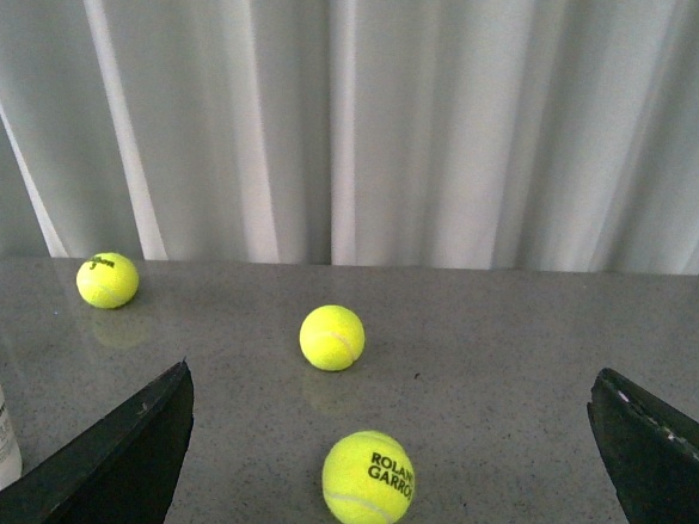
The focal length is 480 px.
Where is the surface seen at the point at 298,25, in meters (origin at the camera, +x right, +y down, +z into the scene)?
(-0.060, -0.276, 0.558)

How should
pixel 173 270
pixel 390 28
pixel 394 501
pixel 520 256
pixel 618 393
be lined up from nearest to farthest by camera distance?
pixel 618 393, pixel 394 501, pixel 390 28, pixel 173 270, pixel 520 256

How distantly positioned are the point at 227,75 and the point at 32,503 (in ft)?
1.969

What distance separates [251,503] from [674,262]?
2.178 ft

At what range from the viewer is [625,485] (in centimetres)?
8.7

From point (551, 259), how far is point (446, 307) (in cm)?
21.4

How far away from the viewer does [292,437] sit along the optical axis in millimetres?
426

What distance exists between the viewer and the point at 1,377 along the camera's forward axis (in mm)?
488

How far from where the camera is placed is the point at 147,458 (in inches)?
3.16

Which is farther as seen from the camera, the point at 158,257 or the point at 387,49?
the point at 158,257

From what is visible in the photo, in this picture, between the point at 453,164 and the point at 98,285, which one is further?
the point at 453,164

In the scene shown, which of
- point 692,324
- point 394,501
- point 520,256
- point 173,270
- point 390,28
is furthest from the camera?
point 520,256

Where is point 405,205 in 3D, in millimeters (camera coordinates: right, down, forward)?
(80, -80, 683)

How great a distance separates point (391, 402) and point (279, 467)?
0.126 metres

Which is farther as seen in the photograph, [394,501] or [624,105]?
[624,105]

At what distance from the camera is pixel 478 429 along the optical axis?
0.437m

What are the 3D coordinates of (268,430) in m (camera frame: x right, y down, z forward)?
(-0.075, 0.155, 0.432)

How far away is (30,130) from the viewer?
23.98 inches

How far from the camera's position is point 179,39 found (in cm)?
57.7

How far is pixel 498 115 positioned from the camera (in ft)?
1.903

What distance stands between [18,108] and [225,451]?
50.6 cm

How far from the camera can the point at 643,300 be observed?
24.95 inches

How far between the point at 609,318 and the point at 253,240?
49.3cm
